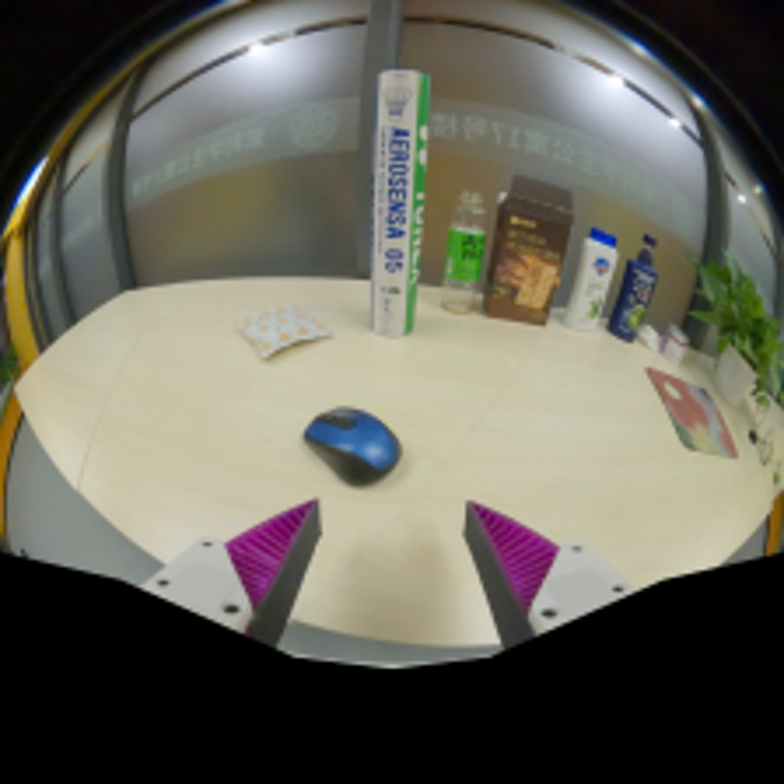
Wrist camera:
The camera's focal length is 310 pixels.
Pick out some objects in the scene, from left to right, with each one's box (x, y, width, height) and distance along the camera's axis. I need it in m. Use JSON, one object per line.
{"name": "blister pill pack", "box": [234, 304, 95, 56], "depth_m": 0.391}
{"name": "blue computer mouse", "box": [304, 406, 98, 80], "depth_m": 0.243}
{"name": "clear plastic bottle", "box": [441, 192, 45, 123], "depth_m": 0.416}
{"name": "brown box", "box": [483, 175, 91, 151], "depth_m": 0.379}
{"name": "white bottle", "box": [564, 228, 52, 101], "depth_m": 0.434}
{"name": "dark blue bottle", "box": [609, 234, 49, 109], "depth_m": 0.460}

